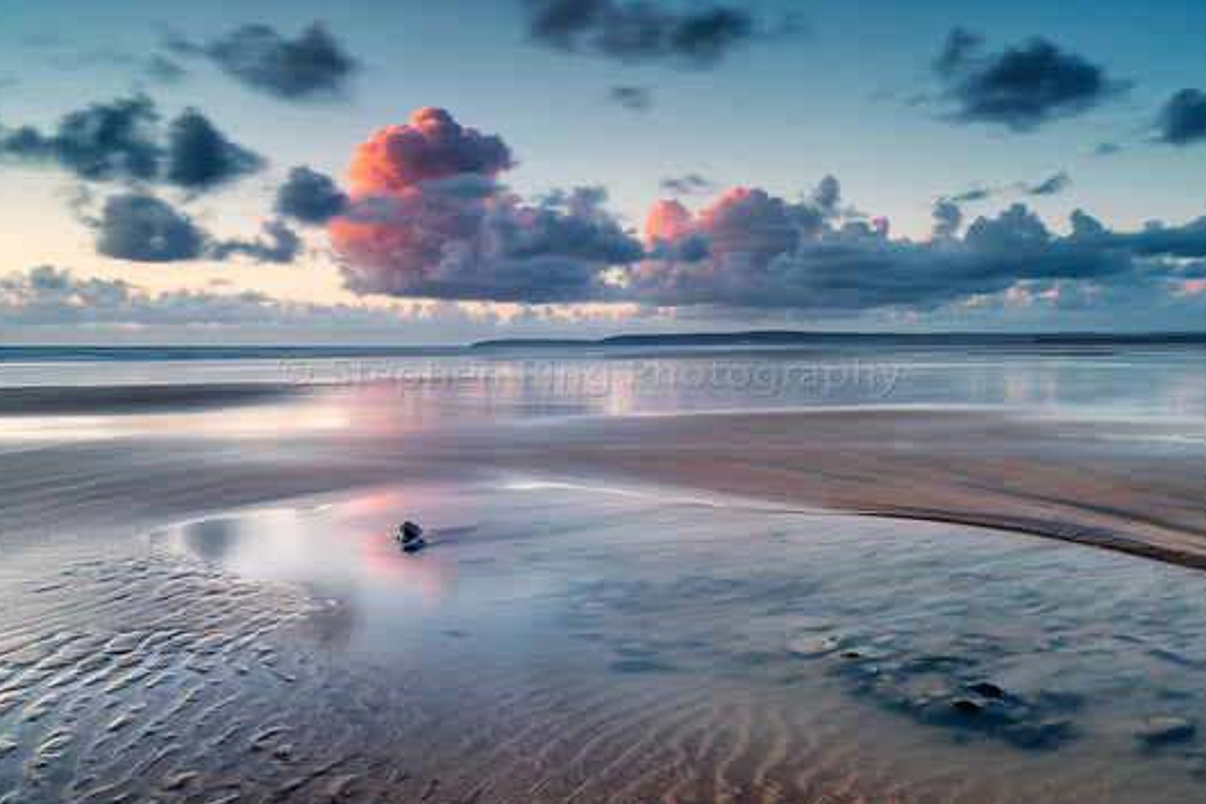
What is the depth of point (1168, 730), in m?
4.35
